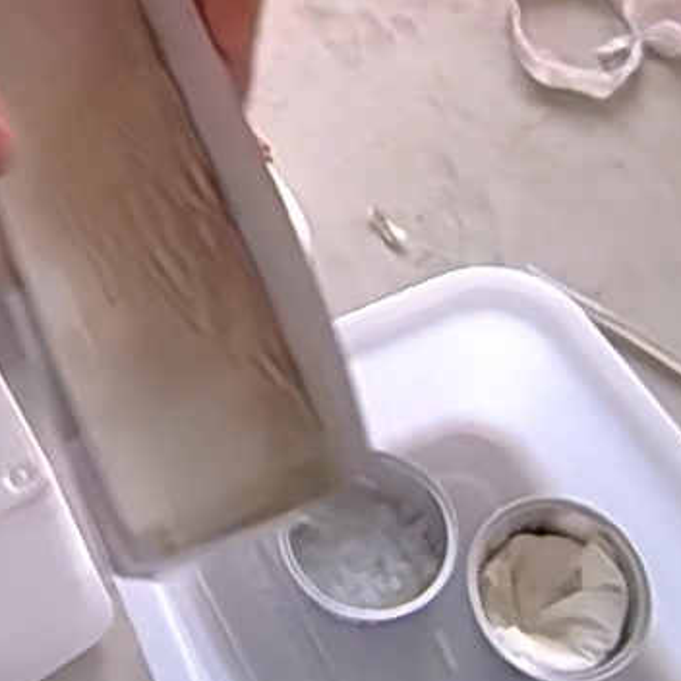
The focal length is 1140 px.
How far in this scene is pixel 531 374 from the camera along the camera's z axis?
564 mm

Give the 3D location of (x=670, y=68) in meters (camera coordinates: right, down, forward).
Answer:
(0.228, -0.188, 0.784)

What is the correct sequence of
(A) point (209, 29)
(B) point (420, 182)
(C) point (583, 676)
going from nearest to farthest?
(A) point (209, 29) < (C) point (583, 676) < (B) point (420, 182)

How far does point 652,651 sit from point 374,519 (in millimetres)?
142

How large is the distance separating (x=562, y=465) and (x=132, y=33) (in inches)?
12.13

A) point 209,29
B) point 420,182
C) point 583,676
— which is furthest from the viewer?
point 420,182

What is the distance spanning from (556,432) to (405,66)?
1.055 ft

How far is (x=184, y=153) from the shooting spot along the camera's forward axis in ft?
1.225

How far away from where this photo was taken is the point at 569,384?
0.555 m

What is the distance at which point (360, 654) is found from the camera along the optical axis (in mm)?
542

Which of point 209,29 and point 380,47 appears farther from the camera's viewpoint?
point 380,47

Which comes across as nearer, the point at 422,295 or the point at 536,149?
the point at 422,295

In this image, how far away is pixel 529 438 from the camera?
577mm

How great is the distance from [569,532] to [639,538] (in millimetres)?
34

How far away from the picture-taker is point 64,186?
362mm

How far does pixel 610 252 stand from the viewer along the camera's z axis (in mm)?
697

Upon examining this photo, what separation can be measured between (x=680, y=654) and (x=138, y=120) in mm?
357

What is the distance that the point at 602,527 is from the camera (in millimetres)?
558

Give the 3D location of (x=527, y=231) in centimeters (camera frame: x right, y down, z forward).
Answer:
(11.4, -6.8, 69.9)

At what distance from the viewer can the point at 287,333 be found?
0.376m

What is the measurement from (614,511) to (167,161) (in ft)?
0.965

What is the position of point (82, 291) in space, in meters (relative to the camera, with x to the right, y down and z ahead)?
(-0.083, -0.016, 0.360)

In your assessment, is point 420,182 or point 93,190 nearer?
point 93,190
